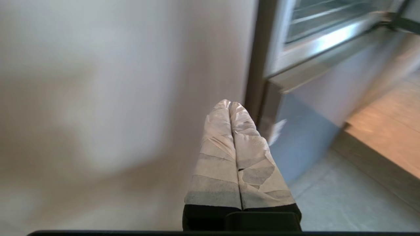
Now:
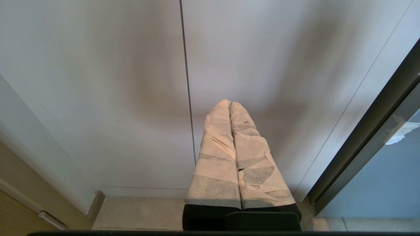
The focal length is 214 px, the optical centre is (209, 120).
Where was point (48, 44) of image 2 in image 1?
out of view
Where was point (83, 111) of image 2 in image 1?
out of view
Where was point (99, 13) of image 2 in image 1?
out of view
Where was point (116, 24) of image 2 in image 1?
out of view
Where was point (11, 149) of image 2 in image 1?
out of view
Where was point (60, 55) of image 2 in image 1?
out of view
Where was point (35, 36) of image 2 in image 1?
out of view
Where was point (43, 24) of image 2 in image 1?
out of view
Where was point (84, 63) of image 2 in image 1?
out of view
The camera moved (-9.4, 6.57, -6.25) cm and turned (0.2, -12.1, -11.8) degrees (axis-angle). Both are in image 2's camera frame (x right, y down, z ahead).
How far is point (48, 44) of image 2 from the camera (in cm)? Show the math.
Same point in image 1: out of view, so can't triangulate
Estimated depth ≈ 46.7 cm
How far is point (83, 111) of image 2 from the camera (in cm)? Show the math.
Same point in image 1: out of view, so can't triangulate
Estimated depth ≈ 61.4 cm
